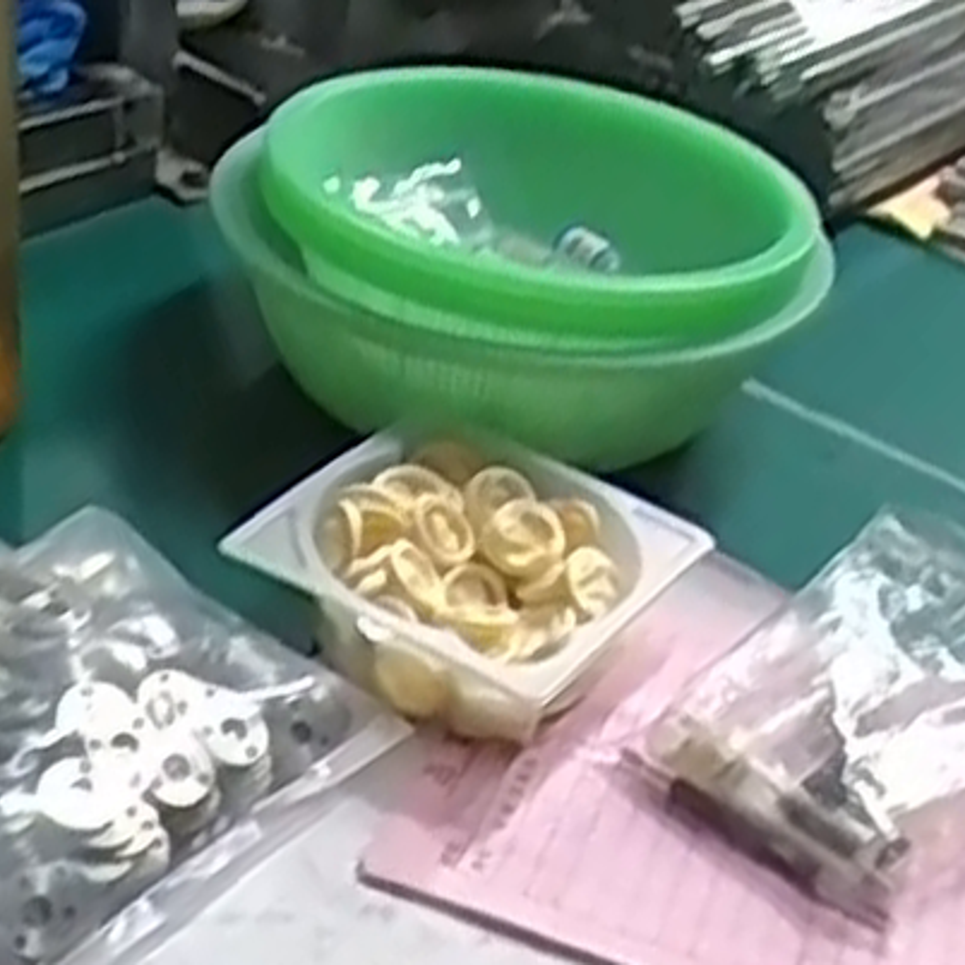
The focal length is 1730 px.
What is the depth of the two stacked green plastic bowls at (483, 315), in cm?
51.7
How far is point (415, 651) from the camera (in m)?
0.420
